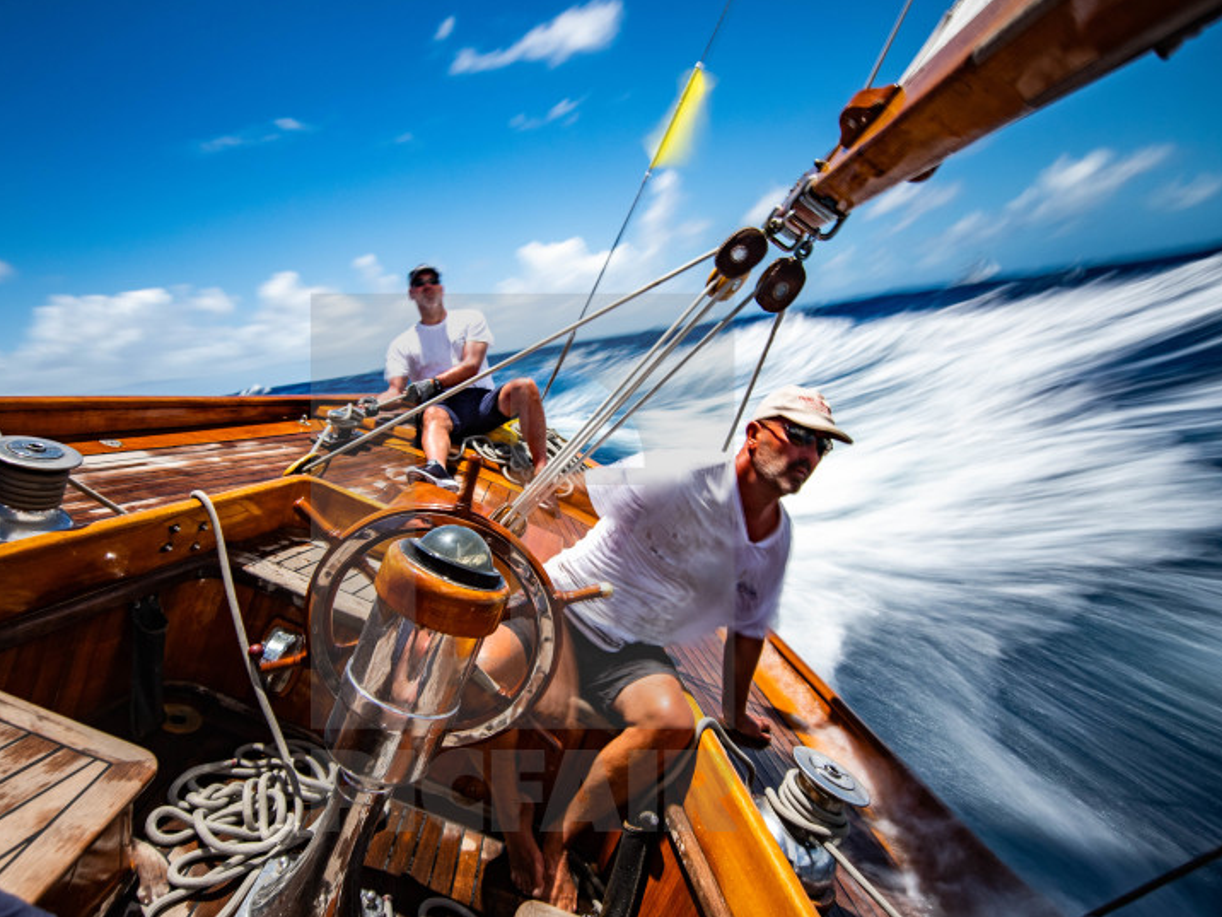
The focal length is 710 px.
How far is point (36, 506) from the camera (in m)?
1.24
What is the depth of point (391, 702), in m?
0.96
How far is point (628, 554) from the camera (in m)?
1.57
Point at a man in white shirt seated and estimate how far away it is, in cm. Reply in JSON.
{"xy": [654, 608], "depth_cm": 155.6}
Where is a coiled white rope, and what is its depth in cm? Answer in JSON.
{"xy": [231, 829], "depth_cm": 130.3}
